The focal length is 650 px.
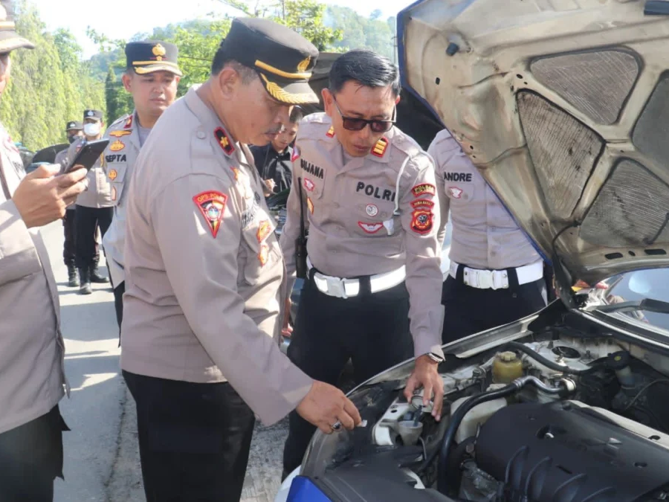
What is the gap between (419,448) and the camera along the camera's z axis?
1764mm

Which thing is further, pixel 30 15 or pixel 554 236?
pixel 30 15

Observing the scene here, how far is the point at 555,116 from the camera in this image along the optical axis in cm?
171

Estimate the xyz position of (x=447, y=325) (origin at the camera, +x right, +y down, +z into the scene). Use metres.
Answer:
(0.61, 0.40, 3.49)

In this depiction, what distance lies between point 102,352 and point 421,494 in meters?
4.08

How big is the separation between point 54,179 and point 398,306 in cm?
154

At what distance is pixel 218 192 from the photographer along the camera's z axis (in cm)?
171

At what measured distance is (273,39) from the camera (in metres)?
1.76

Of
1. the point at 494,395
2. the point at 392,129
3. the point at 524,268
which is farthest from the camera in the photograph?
the point at 524,268

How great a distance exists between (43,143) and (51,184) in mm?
26647

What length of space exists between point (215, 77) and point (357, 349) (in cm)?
139

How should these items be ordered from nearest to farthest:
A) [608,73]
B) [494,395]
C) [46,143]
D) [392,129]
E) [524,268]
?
1. [608,73]
2. [494,395]
3. [392,129]
4. [524,268]
5. [46,143]

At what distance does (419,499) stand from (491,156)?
95 cm

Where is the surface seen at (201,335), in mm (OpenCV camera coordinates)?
(-339, 215, 1691)

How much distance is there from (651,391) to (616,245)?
459 millimetres

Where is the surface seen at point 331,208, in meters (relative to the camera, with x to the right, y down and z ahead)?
(-0.01, -0.18, 2.80)

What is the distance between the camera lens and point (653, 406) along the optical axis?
194cm

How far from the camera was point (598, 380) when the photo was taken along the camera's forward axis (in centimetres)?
199

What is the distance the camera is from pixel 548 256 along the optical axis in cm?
214

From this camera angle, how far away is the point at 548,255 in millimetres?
2142

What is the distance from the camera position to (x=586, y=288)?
2.26 metres

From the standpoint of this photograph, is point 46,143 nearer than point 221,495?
No

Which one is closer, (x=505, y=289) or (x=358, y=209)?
(x=358, y=209)
